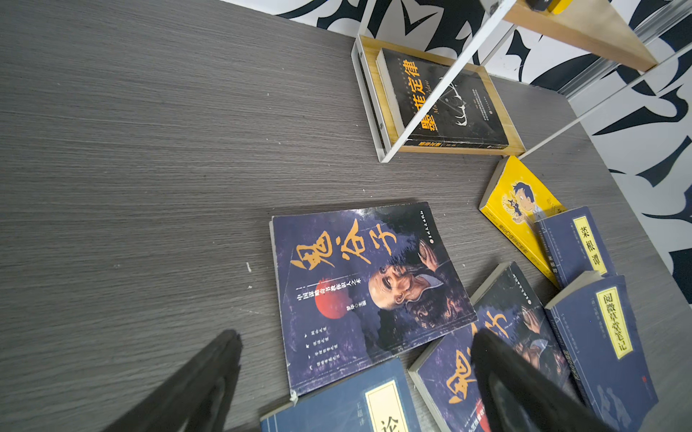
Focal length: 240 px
Range to the surface at [118, 291]?
A. 7.7 in
B. 3.6 in
A
Kindly provide the distance between the surface at [252, 328] and the surface at [562, 282].
A. 28.0 in
B. 16.8 in
B
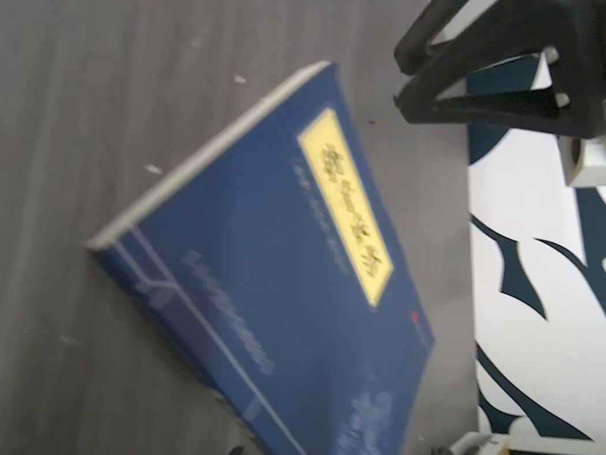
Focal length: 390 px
Range to the surface at [50, 262]?
A. 3.9 in
B. 8.5 in
C. 5.7 in
A
Kindly provide the distance between the surface at [588, 49] and the surface at [183, 35].
A. 5.1 in
B. 8.0 in
C. 12.5 in
D. 3.2 in
A
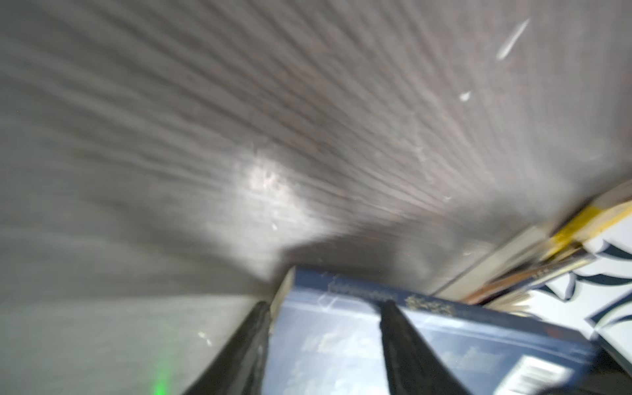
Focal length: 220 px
Range to the surface at [371, 316]?
A. 8.0 in
B. 0.9 in
C. 1.8 in
D. 3.8 in
D
Kindly provide the distance between the surface at [514, 130] and the surface at [234, 274].
A. 1.2 in
B. 5.1 in
C. 0.6 in
D. 2.5 in
B
